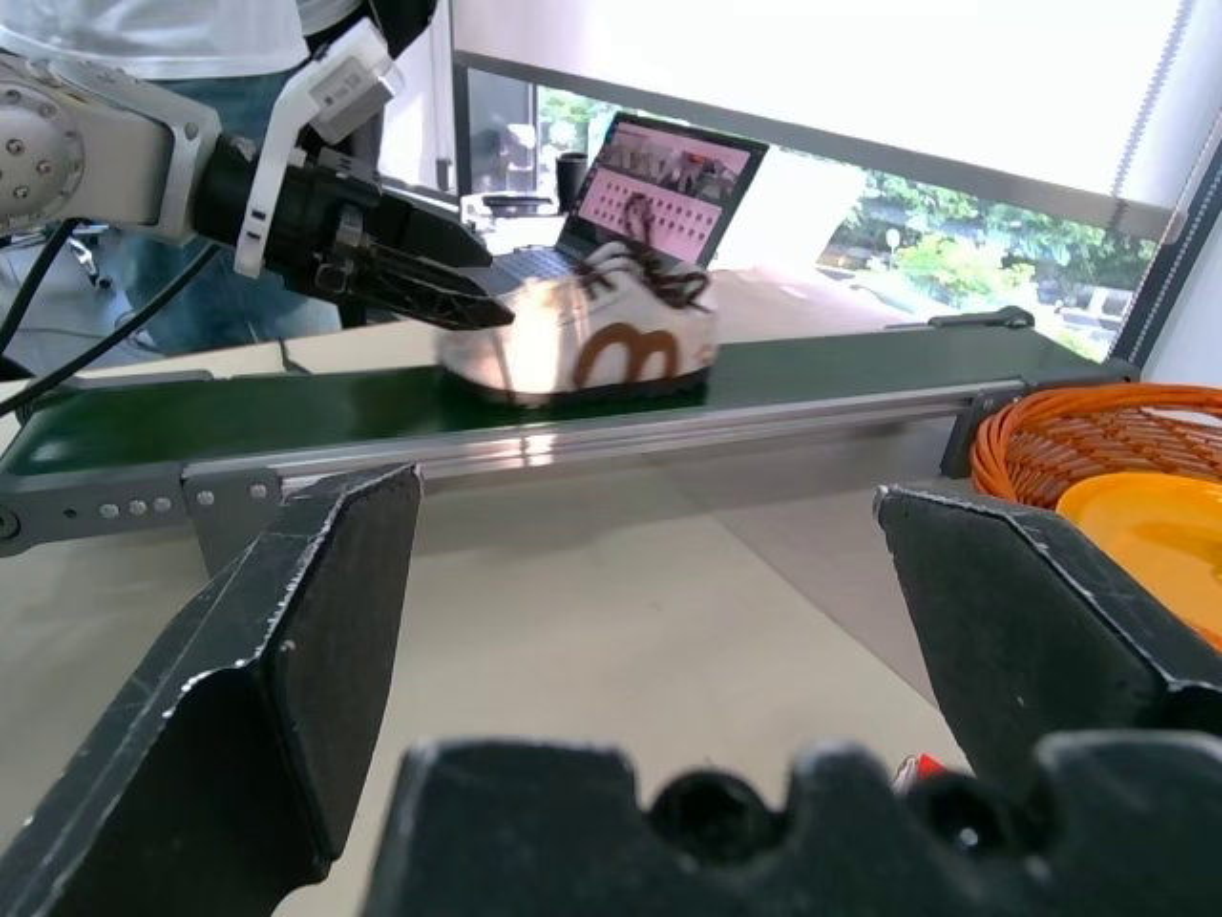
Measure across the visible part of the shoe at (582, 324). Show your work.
Real size ~ 14.2 cm
Edge pixels: (441, 336), (715, 313)
Size in pixels = sqrt((715 - 441)**2 + (336 - 313)**2) = 275 px
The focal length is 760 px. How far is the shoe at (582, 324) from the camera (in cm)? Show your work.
Depth = focal length * real size / size in pixels = 760 * 14.2 / 275 = 39.2 cm
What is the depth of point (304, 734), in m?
0.062
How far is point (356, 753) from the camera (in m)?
0.073
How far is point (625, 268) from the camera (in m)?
0.379
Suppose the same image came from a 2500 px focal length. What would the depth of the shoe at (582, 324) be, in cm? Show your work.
Depth = focal length * real size / size in pixels = 2500 * 14.2 / 275 = 129.1 cm
